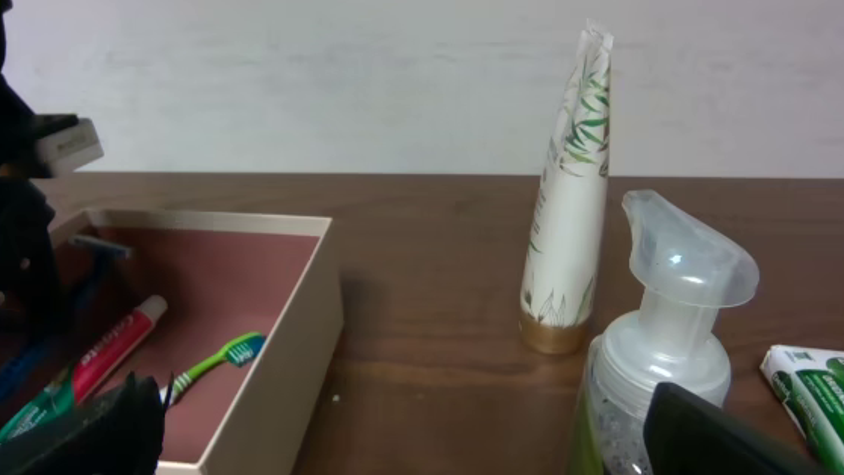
the toothpaste tube at column 68, row 391 L/R: Left.
fingertip distance (the bottle at column 657, row 347): 0.107 meters.
the toothpaste tube at column 68, row 391 distance along gripper axis: 0.162 meters.
